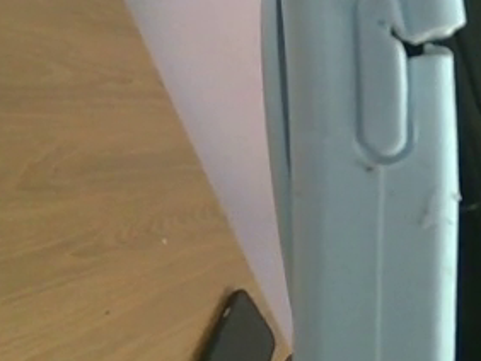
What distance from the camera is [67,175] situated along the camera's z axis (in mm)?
554

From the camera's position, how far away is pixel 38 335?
1.477 ft

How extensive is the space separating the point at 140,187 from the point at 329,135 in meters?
0.60

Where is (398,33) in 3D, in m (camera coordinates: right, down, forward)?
(0.013, -0.013, 0.056)

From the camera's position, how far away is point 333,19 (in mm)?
56

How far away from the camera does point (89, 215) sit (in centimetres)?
55.8

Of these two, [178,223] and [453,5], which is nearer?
[453,5]

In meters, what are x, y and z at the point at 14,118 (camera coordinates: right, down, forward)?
(-0.165, -0.047, 0.530)

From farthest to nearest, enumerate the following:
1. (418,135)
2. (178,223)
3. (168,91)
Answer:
(168,91) > (178,223) > (418,135)

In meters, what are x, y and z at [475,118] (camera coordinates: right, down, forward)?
(0.024, -0.006, 0.066)

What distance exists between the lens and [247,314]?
69.2 cm

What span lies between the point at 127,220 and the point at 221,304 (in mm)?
141

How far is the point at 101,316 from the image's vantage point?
0.51 meters

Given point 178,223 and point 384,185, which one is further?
point 178,223

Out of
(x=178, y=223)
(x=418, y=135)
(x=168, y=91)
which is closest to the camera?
(x=418, y=135)

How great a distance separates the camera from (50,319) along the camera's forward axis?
0.47 metres

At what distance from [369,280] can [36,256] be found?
1.481ft

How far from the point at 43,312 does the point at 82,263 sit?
0.210 ft

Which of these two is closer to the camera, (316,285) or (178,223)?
(316,285)

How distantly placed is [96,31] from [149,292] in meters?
0.29

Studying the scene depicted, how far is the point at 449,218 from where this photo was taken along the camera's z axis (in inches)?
2.19

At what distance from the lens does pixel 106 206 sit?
0.58m

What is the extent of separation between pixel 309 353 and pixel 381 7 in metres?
0.03
